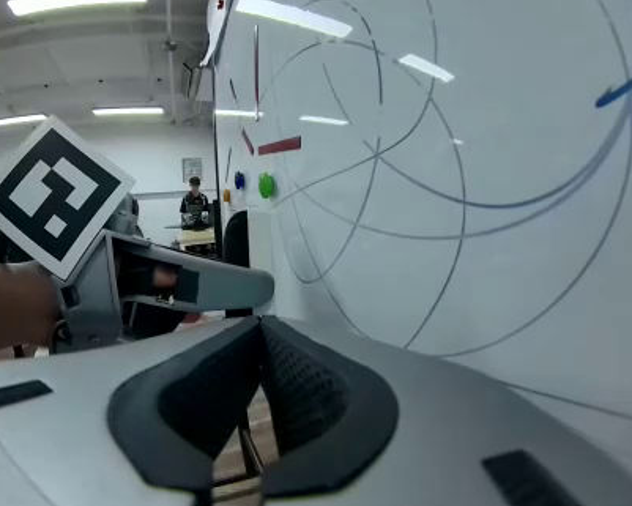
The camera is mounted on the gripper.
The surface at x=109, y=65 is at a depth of 75.5 in.
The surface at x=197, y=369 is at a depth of 2.7 in.
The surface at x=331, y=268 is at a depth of 7.0 in.
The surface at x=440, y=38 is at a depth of 2.9 in.
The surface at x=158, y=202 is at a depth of 152.5 in.
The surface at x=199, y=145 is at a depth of 159.6 in.
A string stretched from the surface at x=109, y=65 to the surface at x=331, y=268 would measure 170.8 in.
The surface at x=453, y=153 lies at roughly 3.5 in from the camera.
